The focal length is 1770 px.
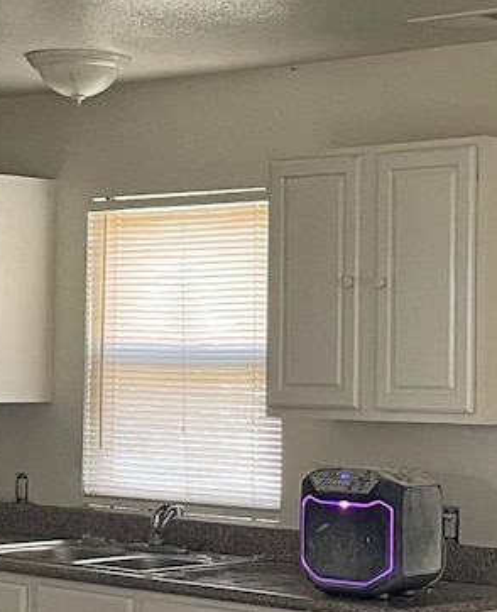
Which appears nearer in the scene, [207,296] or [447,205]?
[447,205]

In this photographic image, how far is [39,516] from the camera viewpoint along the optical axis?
240 inches

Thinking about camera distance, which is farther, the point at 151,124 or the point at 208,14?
the point at 151,124

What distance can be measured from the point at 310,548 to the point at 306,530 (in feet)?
0.17

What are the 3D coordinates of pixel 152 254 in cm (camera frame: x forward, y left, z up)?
(591, 32, 17)

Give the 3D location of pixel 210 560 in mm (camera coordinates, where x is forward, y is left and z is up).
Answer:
(5479, 118, -785)

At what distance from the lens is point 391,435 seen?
5.24 m

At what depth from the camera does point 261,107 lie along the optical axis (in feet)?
18.4

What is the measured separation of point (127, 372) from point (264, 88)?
1.09m

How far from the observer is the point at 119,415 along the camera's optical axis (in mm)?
5989

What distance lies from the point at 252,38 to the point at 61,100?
132cm

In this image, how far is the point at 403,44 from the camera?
5.14m

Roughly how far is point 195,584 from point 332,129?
1.48 metres

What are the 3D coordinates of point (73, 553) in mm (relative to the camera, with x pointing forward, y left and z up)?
(5742, 567, -803)

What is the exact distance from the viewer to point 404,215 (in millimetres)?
4872

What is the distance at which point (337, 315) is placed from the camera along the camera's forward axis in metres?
5.02

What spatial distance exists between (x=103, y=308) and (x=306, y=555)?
1.56 m

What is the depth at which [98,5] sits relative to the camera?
4597mm

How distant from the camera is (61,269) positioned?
614cm

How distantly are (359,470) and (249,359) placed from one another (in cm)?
98

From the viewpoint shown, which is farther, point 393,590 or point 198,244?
point 198,244
